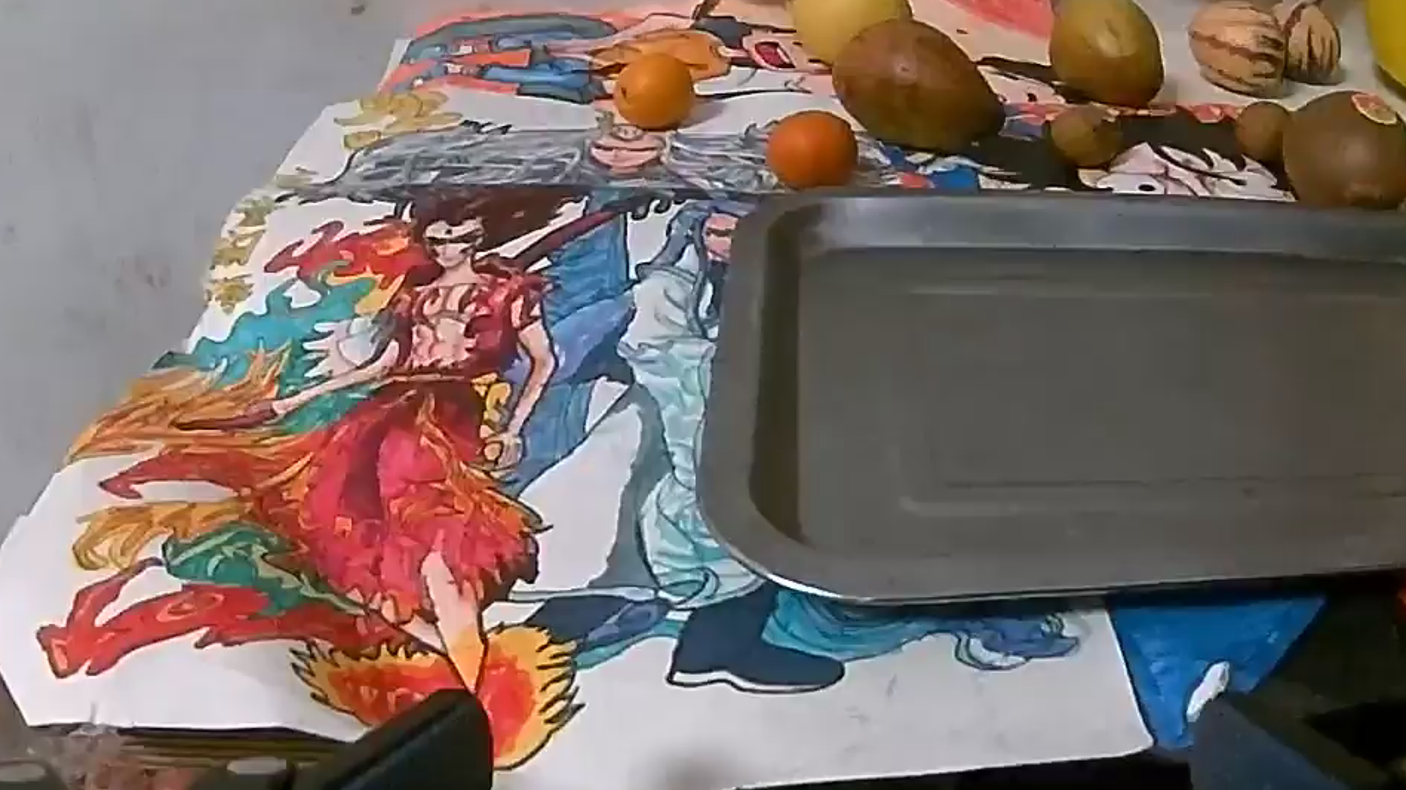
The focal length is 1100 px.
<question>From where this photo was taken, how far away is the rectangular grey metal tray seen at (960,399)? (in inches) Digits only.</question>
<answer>11.7</answer>
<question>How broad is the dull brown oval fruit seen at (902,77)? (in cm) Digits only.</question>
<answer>6.7</answer>
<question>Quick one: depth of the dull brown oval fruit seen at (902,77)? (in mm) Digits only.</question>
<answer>430</answer>
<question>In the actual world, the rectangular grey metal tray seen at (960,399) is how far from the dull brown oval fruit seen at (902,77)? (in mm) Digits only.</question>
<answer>190</answer>
